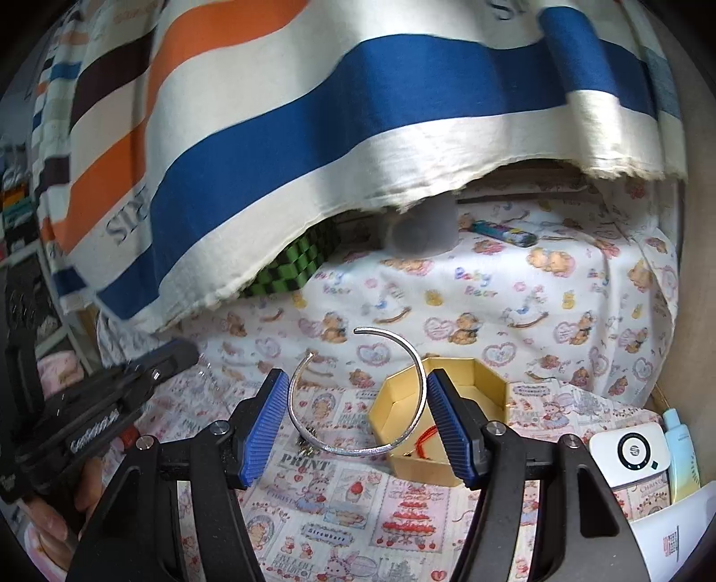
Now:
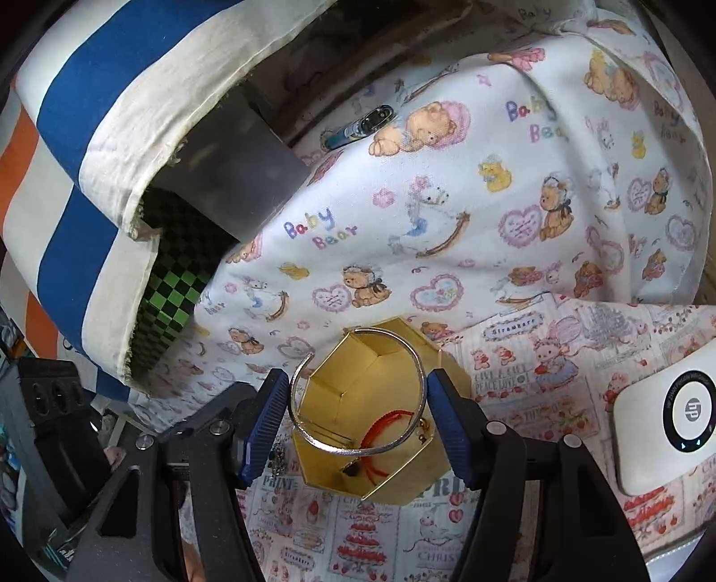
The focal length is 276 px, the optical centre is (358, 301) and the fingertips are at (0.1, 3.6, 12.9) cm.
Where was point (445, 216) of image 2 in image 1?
[538, 310]
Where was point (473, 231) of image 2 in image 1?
[543, 324]
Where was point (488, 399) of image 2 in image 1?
[517, 425]
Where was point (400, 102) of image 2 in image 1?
[540, 235]
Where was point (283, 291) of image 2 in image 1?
[409, 306]
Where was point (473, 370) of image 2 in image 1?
[508, 407]
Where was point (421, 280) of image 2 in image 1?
[498, 340]
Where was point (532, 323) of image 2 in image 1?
[543, 392]
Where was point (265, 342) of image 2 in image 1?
[351, 337]
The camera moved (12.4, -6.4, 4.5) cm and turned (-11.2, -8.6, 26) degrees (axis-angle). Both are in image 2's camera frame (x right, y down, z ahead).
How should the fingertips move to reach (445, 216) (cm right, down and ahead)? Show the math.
Same point in image 1: (538, 310)
Lens distortion: too large to triangulate
Estimated depth ≈ 12.8 cm
Right of the camera ≈ 4.4 cm
Down from the camera ≈ -4.3 cm
From the fingertips = (right, down, depth) − fingertips = (4.4, -4.3, 12.8) − (0.1, 3.6, 12.9) = (4.3, -7.9, -0.1) cm
Would the fingertips close on that exact spot? no
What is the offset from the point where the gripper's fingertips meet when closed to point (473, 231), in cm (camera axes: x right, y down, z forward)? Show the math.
Same point in image 1: (543, 324)
Lens distortion: too large to triangulate
Estimated depth ≈ 13.3 cm
Right of the camera ≈ 6.1 cm
Down from the camera ≈ -3.7 cm
From the fingertips = (right, down, depth) − fingertips = (6.1, -3.7, 13.3) − (0.1, 3.6, 12.9) = (6.0, -7.3, 0.4) cm
Would the fingertips close on that exact spot? no
